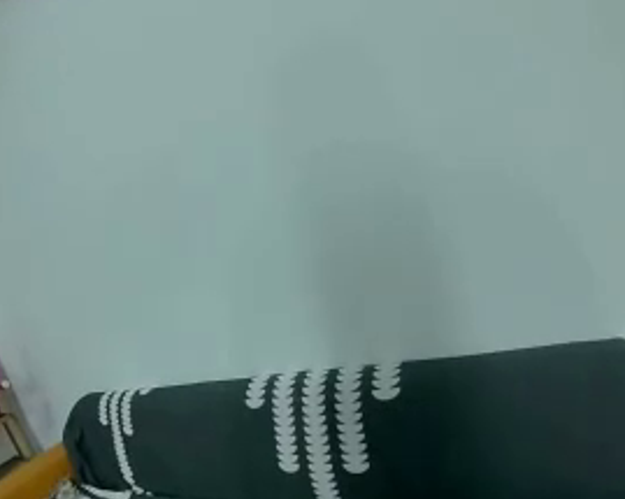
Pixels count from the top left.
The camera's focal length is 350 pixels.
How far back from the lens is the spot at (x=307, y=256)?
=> 602 millimetres
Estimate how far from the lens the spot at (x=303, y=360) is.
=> 625 millimetres
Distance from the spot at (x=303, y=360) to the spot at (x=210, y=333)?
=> 218 millimetres
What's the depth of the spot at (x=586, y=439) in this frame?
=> 364 millimetres
